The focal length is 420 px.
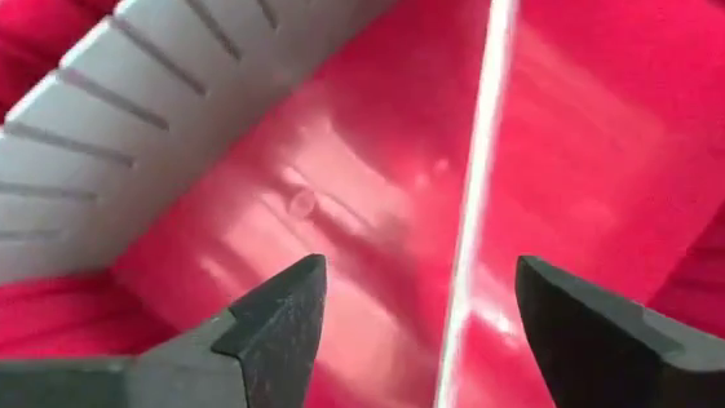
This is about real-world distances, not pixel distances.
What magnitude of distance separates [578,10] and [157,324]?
0.433 meters

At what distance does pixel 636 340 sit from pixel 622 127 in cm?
33.8

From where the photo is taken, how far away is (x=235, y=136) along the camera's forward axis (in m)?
0.338

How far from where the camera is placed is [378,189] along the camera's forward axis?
13.44 inches

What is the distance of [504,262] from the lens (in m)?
0.334

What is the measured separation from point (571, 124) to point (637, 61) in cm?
8.0

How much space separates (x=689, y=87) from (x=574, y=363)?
37.3 cm

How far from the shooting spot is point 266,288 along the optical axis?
0.278ft

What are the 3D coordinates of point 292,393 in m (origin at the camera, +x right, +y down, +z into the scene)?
(-0.013, 0.035, 0.079)

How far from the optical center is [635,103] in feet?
1.109

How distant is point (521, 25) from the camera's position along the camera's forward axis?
1.162 ft

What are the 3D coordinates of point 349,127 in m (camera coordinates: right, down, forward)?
(-0.010, -0.064, 0.348)

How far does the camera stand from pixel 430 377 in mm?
325

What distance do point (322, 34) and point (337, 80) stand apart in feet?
0.154

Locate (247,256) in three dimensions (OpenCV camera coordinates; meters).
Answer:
(-0.092, 0.042, 0.341)

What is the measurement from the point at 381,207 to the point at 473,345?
13.2 cm

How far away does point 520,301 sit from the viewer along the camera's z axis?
97mm

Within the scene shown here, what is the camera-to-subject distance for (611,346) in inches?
2.58
